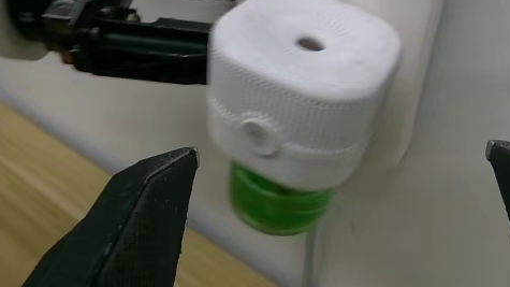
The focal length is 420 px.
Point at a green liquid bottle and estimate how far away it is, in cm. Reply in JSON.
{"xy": [274, 209], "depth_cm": 16.0}
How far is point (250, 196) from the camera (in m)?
0.16
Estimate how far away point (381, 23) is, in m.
0.16
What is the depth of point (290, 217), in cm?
16.5
